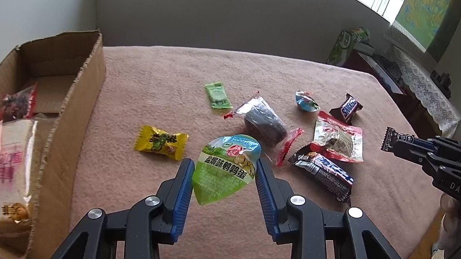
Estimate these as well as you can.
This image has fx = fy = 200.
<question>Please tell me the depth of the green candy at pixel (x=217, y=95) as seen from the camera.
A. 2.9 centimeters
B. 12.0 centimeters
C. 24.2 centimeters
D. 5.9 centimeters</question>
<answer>C. 24.2 centimeters</answer>
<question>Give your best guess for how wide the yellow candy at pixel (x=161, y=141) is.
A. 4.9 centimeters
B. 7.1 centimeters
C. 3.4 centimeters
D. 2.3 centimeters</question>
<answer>D. 2.3 centimeters</answer>
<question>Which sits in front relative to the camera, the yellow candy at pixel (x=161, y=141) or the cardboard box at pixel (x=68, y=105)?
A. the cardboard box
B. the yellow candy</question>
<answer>A. the cardboard box</answer>
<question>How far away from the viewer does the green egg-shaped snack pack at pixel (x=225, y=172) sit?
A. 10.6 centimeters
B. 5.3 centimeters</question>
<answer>A. 10.6 centimeters</answer>
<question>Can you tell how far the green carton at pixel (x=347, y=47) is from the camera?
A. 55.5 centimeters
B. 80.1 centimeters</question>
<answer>B. 80.1 centimeters</answer>
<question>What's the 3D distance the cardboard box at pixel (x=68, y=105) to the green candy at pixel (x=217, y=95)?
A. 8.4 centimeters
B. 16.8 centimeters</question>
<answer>B. 16.8 centimeters</answer>
